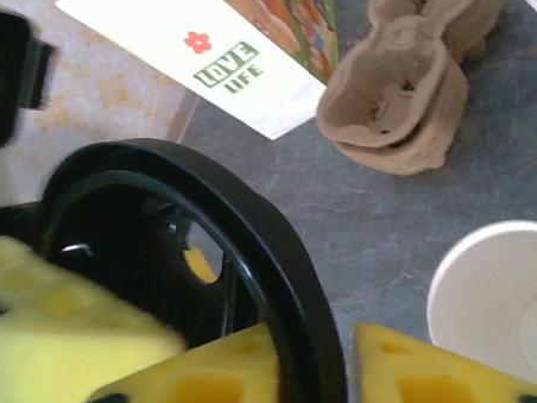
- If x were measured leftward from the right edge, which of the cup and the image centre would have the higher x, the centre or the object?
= the centre
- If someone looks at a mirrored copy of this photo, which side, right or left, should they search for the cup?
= left
